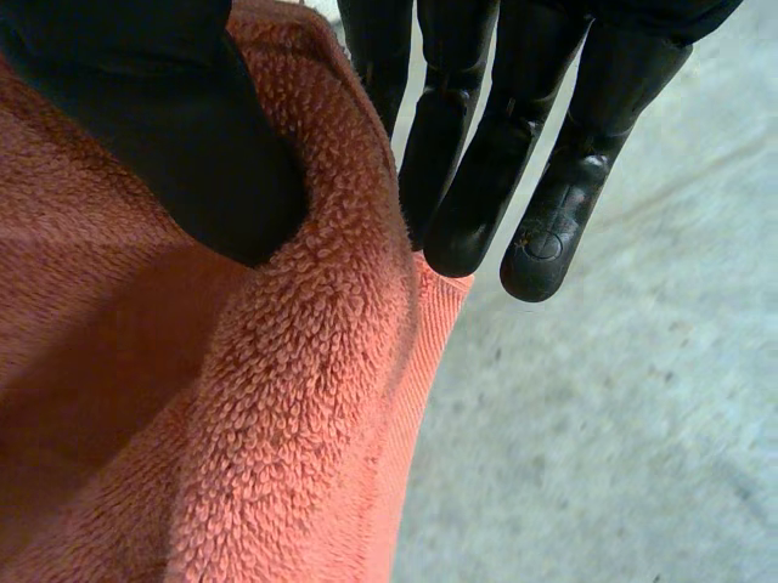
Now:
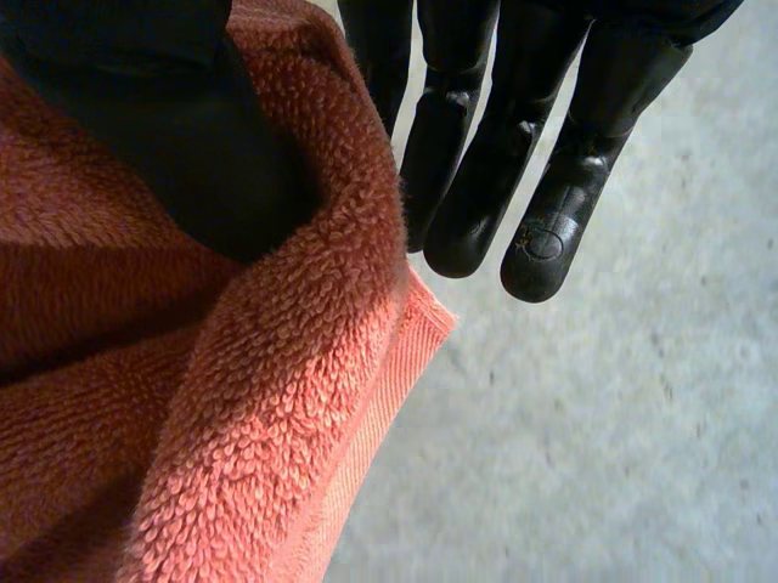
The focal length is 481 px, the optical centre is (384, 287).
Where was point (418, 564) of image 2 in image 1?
out of view
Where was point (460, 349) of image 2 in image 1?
[755, 480]
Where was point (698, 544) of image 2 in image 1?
out of view
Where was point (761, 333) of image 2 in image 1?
out of view
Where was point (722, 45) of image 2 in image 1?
out of view
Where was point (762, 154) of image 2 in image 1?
out of view
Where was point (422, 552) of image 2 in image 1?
out of view
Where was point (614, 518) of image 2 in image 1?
out of view
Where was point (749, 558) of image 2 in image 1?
out of view
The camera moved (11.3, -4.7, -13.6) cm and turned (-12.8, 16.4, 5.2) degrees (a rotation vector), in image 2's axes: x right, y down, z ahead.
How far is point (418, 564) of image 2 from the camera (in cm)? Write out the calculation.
Same point in image 1: out of view, so can't triangulate
Depth ≈ 67.4 cm
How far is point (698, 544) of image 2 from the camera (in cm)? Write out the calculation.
Same point in image 1: out of view, so can't triangulate
Depth ≈ 69.3 cm
